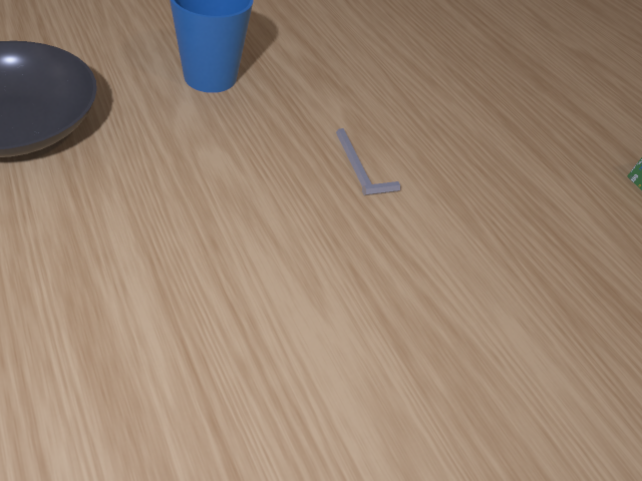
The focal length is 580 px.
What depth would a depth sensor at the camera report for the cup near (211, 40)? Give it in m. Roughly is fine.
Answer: ~0.54 m
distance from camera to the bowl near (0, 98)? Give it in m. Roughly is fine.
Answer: ~0.53 m
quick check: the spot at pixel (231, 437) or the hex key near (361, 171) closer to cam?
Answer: the spot at pixel (231, 437)
